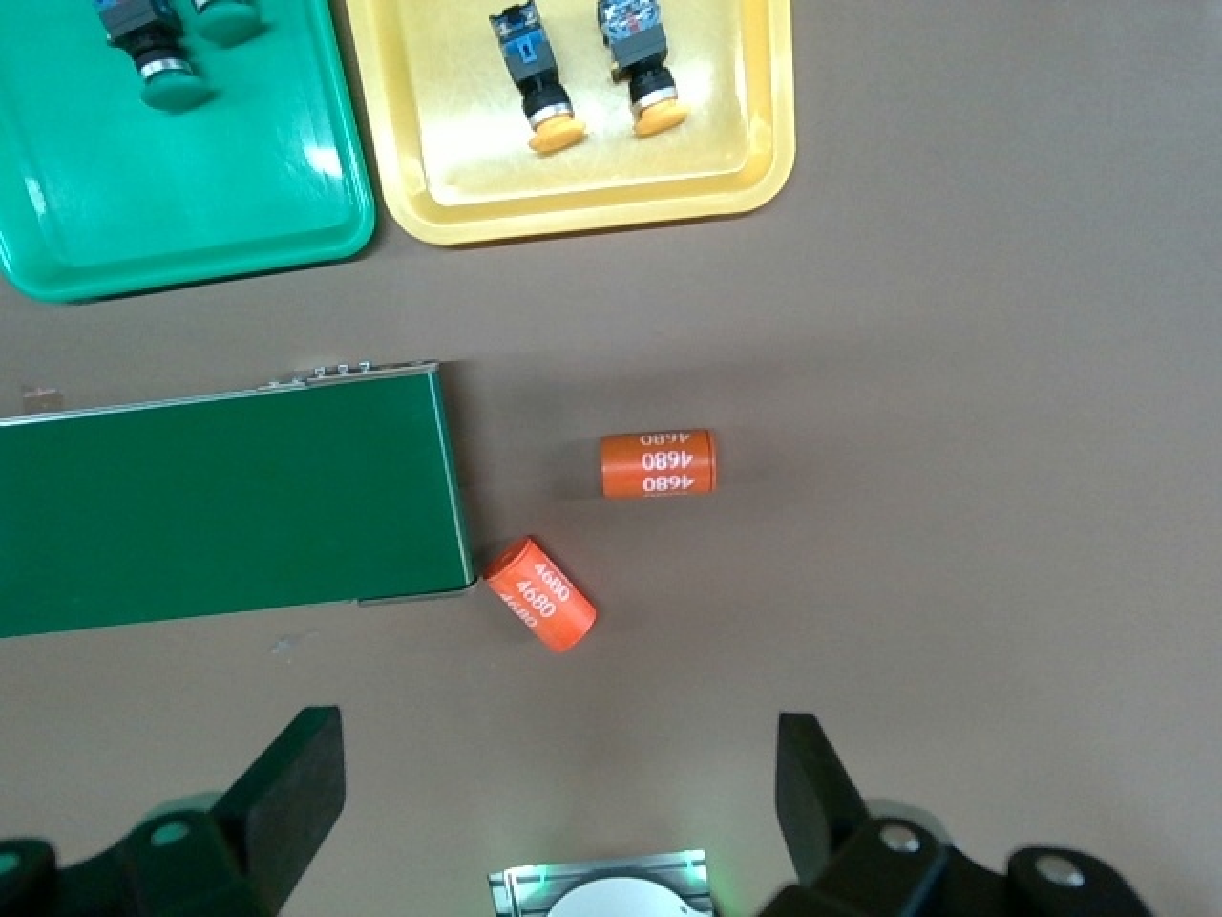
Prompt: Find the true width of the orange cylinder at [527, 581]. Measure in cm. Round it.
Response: Approximately 4 centimeters.

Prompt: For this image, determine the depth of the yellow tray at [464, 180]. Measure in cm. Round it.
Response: The camera is 50 centimeters from the yellow tray at [464, 180].

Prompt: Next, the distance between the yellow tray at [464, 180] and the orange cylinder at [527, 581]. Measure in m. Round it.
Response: Just about 0.28 meters.

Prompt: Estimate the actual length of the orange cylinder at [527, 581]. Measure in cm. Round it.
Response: close to 9 centimeters

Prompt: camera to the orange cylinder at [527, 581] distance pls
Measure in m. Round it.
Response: Somewhere near 0.54 meters.

